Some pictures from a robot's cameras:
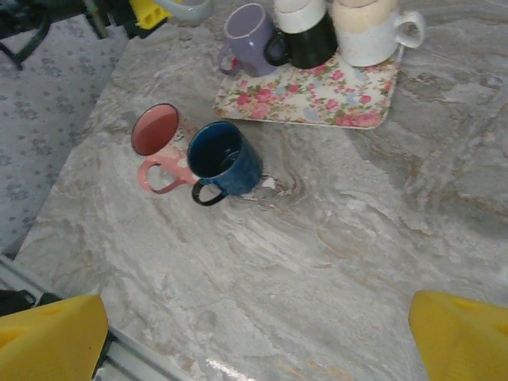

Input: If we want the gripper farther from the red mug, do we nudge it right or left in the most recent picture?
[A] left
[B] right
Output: B
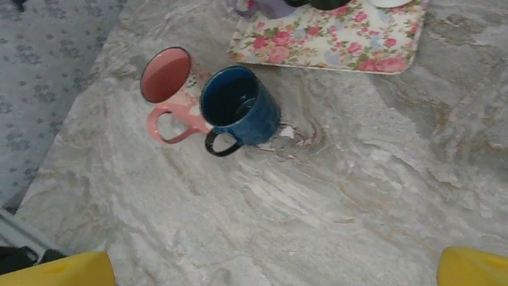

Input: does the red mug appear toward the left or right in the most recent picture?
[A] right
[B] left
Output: B
